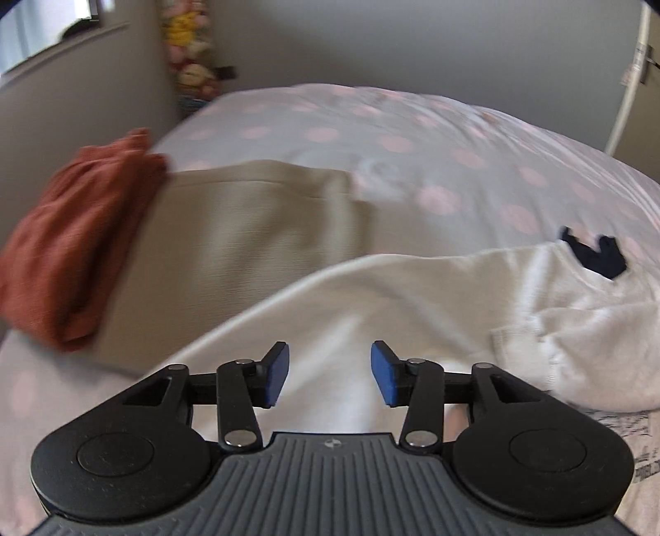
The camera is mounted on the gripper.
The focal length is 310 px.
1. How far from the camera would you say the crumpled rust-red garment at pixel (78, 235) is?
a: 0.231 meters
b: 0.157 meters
a
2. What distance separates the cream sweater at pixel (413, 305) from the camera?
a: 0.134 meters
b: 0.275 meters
b
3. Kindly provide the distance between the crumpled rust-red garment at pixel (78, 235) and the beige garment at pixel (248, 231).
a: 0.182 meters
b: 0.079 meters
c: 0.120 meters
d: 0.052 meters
a
